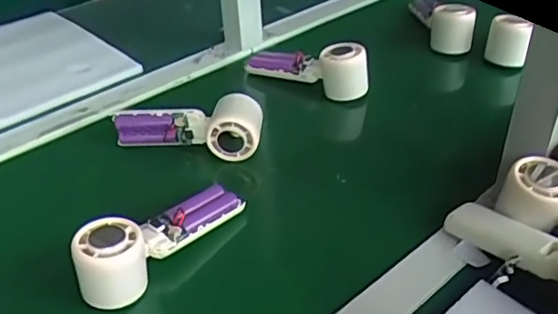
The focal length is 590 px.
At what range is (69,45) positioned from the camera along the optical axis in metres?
0.859

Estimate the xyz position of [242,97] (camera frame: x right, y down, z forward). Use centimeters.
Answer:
(-3.9, -6.5, 64.1)

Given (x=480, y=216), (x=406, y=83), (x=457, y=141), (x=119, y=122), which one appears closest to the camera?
(x=480, y=216)

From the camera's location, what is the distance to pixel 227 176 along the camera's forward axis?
64.4 centimetres

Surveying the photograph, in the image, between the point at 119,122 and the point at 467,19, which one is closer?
the point at 119,122

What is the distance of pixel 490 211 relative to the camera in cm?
52.7

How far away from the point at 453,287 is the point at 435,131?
0.398m

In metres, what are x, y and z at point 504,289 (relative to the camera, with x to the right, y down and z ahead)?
(0.178, 0.105, 0.465)

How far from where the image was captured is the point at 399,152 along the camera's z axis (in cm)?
83.5

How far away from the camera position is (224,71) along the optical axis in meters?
0.823

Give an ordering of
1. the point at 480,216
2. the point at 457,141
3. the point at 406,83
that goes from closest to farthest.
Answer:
the point at 480,216
the point at 406,83
the point at 457,141

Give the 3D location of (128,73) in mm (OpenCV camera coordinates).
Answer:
(-198, -109, 775)

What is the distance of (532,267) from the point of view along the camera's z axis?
462 mm

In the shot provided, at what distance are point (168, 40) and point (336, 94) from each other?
14.68 inches

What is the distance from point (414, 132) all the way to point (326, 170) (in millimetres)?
143

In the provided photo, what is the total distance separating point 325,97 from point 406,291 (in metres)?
0.317

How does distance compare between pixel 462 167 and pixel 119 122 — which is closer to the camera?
pixel 119 122

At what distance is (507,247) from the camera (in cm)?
48.9

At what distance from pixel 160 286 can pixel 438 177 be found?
512mm

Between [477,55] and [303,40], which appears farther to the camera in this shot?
[303,40]

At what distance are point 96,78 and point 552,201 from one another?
566 mm

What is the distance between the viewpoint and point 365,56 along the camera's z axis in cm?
72.6

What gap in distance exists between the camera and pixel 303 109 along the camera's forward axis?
0.741 meters
